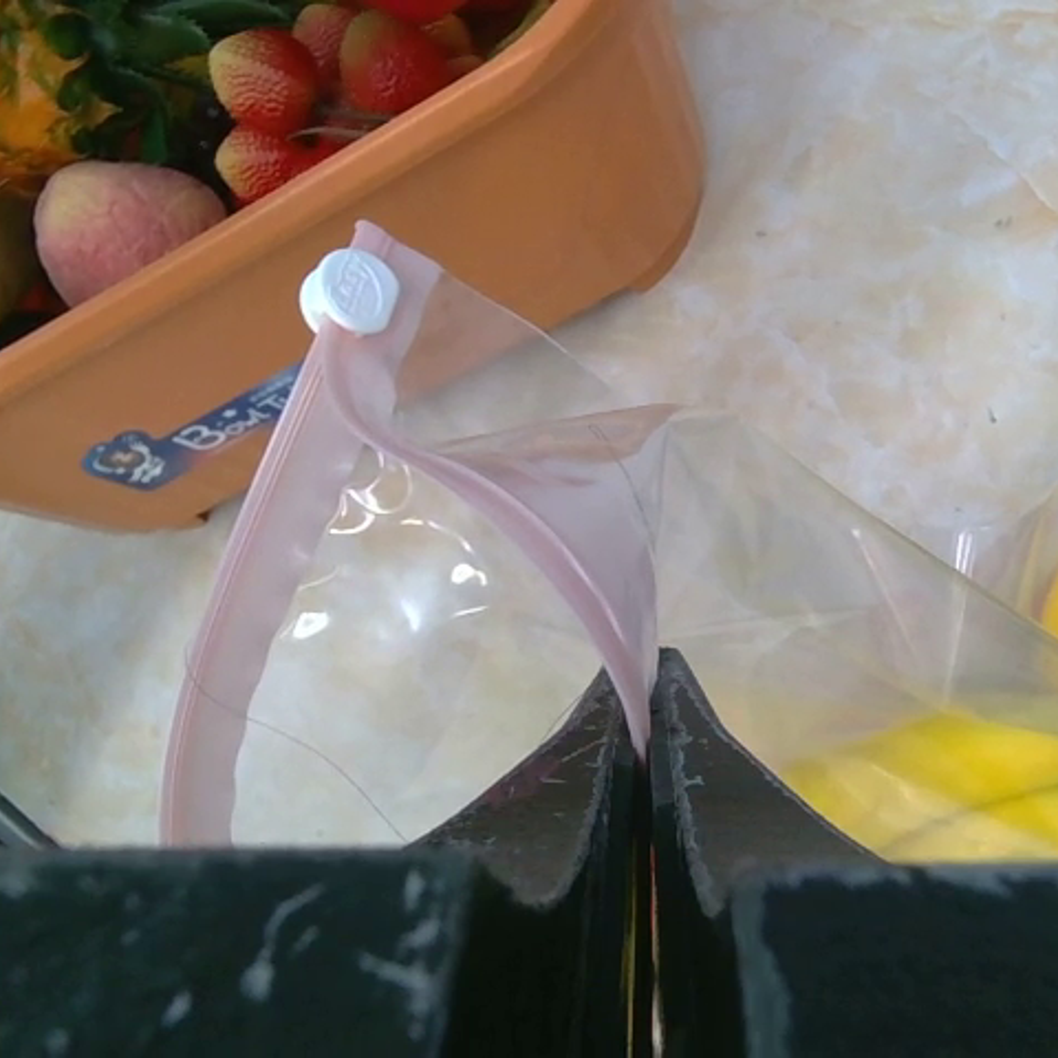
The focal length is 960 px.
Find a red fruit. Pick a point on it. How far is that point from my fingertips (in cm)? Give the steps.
Where the fingertips would meet: pixel (647, 667), depth ≈ 14.9 cm
Red fruit: pixel (261, 65), depth ≈ 33.7 cm
Ahead = object depth − fingertip depth = 33.7 − 14.9 = 18.8 cm
Right of the fingertips ≈ -14.3 cm
Down from the fingertips ≈ -18.8 cm
Distance = √(ahead² + right² + down²) = √(18.8² + (-14.3)² + (-18.8)²) = 30.2 cm
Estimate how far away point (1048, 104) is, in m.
0.396
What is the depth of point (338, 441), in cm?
17.0
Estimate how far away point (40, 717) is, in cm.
46.4
